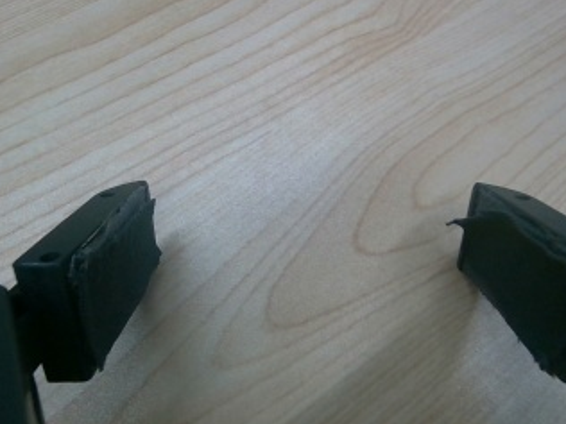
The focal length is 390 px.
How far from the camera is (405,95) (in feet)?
0.413

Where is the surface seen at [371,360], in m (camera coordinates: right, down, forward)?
(0.021, 0.036, 0.093)

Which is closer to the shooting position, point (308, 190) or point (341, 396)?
point (341, 396)

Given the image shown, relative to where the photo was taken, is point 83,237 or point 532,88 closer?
point 83,237

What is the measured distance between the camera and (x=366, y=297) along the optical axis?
0.099 meters

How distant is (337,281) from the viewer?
0.331 ft

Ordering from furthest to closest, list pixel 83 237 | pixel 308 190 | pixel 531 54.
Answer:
pixel 531 54 > pixel 308 190 > pixel 83 237

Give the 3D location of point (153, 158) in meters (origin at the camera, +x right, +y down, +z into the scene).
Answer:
(-0.039, -0.016, 0.116)

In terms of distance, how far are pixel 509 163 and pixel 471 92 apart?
0.091ft

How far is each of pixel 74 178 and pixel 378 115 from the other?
9.4 centimetres

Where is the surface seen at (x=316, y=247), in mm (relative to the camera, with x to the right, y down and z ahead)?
(9, 10, 105)

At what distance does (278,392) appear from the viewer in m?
0.090

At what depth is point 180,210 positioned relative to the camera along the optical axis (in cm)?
10.9

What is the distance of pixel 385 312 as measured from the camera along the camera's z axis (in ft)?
0.321

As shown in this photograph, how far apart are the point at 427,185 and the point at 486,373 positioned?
0.167 ft

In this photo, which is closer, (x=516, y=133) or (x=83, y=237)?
(x=83, y=237)

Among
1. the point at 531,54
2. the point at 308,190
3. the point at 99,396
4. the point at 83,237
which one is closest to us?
the point at 83,237

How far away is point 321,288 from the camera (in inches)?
3.94

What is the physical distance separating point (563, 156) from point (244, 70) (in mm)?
103

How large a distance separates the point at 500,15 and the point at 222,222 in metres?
0.127

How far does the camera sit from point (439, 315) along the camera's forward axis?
0.321 feet

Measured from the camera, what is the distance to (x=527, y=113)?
0.124m

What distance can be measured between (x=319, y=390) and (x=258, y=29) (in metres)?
0.118
